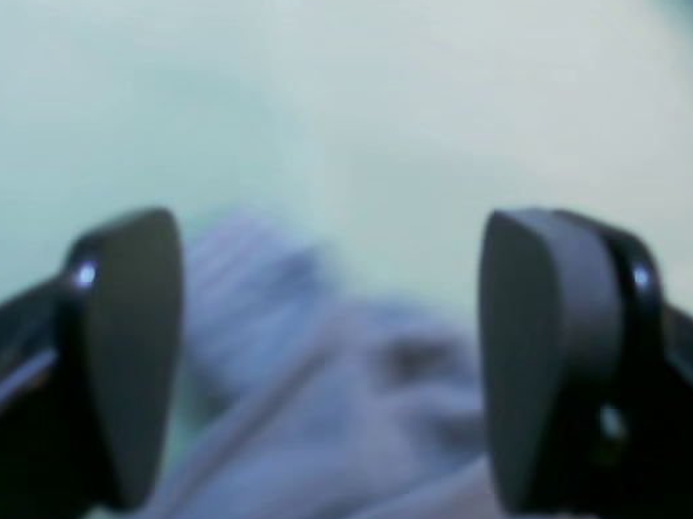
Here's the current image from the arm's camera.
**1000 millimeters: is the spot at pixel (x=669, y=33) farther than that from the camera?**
No.

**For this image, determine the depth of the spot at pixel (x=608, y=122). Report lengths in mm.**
The camera is 391 millimeters from the spot at pixel (x=608, y=122).

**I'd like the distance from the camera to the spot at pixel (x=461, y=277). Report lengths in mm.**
I'd estimate 294 millimeters.

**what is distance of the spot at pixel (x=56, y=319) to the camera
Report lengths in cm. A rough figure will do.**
Roughly 8 centimeters.

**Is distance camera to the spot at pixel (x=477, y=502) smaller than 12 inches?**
Yes.

